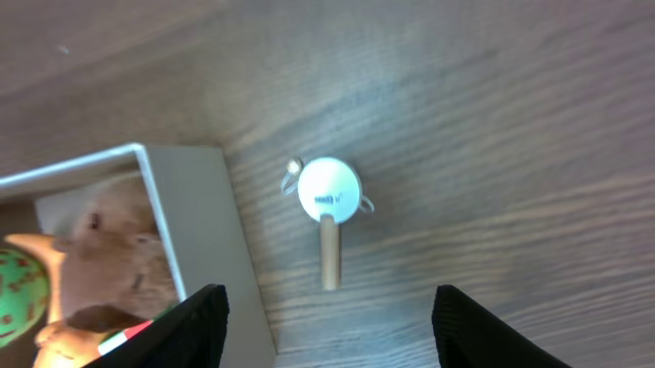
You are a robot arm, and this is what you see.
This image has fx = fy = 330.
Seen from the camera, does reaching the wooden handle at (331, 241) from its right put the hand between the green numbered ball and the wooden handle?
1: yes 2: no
2
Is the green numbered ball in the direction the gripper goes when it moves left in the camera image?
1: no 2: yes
2
